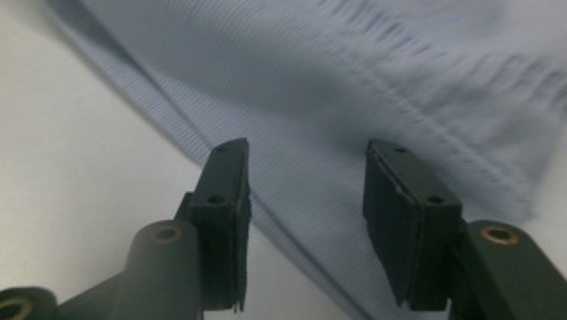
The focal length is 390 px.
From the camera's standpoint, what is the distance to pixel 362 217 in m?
0.10

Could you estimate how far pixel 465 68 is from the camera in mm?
96

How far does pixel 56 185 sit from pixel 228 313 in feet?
0.23

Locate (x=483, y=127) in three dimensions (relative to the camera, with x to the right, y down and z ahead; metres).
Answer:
(0.048, -0.008, 0.094)

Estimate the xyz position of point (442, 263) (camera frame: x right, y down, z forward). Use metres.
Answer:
(0.029, 0.019, 0.073)

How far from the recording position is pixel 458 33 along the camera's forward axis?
0.11 meters

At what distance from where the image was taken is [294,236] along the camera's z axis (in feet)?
0.32

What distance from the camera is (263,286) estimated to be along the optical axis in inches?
4.30

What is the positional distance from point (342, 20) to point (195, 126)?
0.184 ft

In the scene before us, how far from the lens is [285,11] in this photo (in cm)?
11.5

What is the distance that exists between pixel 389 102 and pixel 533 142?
3.6 cm

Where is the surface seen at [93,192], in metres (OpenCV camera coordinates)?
(-0.060, 0.010, 0.122)

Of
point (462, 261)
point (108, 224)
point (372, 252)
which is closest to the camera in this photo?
point (462, 261)

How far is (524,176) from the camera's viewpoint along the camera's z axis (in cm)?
9.3

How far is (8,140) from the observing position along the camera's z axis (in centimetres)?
13.0

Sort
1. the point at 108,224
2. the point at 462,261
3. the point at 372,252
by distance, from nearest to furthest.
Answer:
1. the point at 462,261
2. the point at 372,252
3. the point at 108,224

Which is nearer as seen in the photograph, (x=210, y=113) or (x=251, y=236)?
(x=251, y=236)

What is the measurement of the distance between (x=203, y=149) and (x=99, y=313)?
64 millimetres

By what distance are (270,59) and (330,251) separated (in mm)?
54

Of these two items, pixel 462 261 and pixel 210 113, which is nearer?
pixel 462 261

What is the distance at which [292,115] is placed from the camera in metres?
0.11

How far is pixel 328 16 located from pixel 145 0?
0.06 meters
